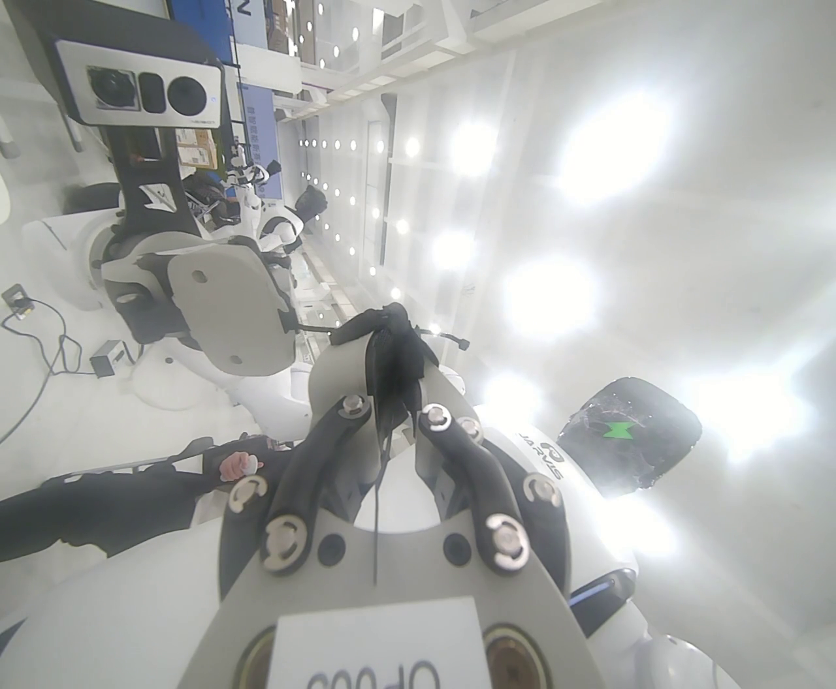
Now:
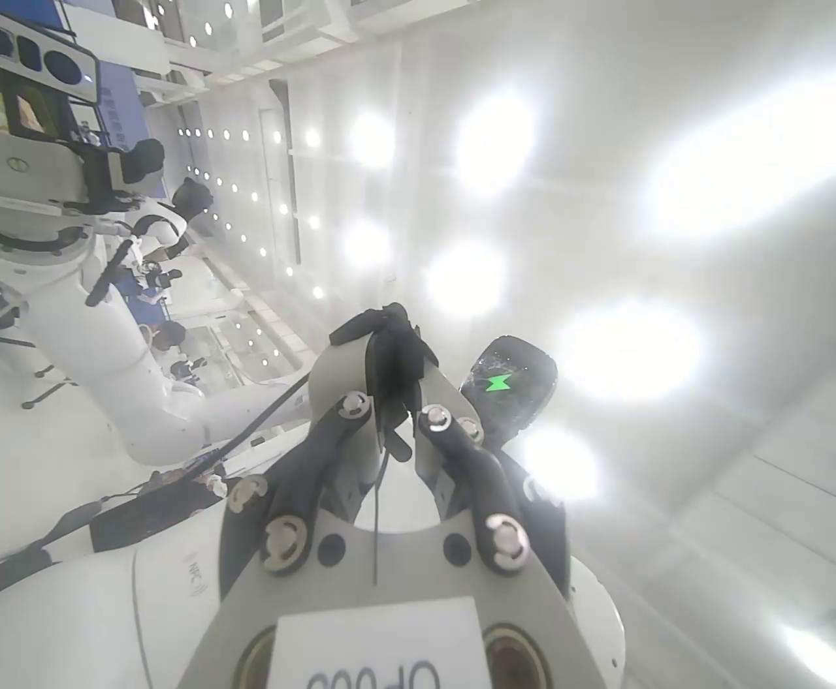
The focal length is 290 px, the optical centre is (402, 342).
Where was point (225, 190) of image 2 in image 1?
[328, 194]
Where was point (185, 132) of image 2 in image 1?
[305, 142]
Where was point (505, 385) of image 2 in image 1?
[628, 434]
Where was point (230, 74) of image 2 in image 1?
[348, 90]
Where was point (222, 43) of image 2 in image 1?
[346, 63]
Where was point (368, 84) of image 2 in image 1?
[475, 93]
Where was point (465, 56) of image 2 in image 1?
[587, 59]
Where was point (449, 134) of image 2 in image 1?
[556, 142]
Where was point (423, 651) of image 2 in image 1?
on the gripper
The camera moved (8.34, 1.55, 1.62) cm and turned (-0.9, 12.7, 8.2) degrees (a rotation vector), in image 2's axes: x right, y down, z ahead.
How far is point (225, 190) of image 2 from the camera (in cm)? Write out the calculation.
Match in image 1: (328, 194)
Lens distortion: small
Without the rotation = (328, 194) rotated by (0.9, -12.7, -8.2) degrees = (229, 192)
Disparity in x = 229 − 225 = 4 px, too small to triangulate
Depth by eye ≈ 683.0 cm
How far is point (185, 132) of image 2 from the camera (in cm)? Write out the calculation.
Match in image 1: (305, 142)
Lens distortion: small
Without the rotation = (305, 142) rotated by (0.9, -12.7, -8.2) degrees = (191, 133)
Disparity in x = 191 − 185 = 6 px, too small to triangulate
Depth by eye ≈ 656.1 cm
